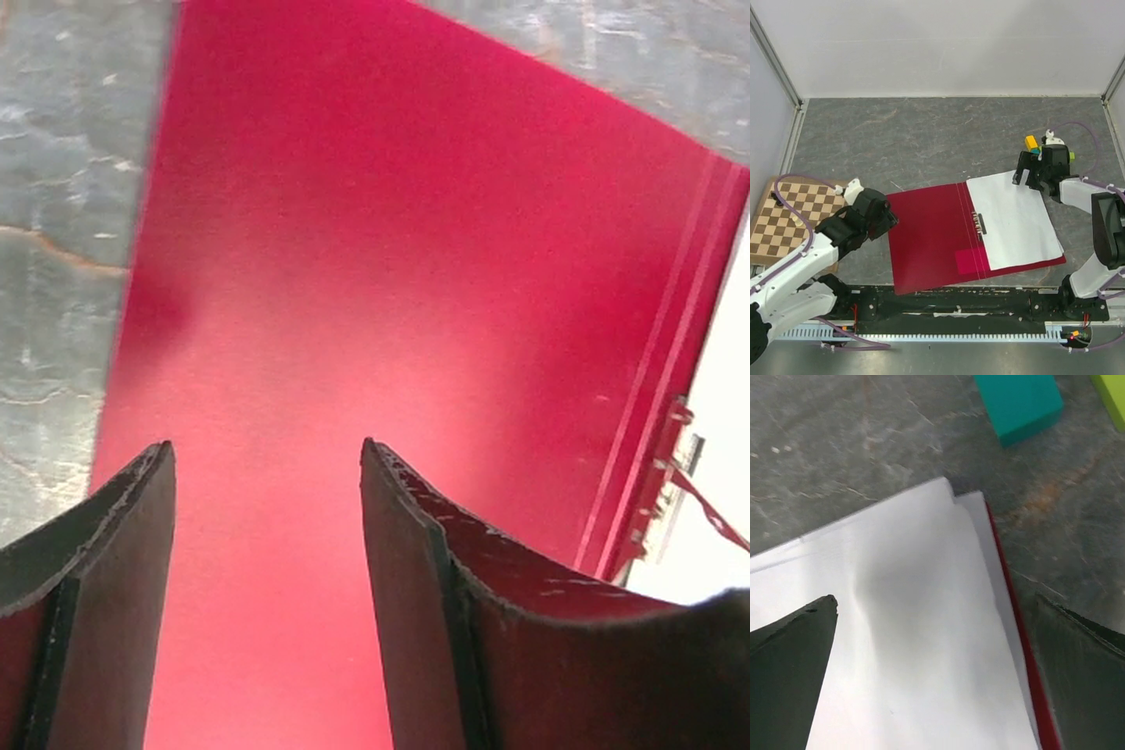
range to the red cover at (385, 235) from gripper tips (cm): 10.9
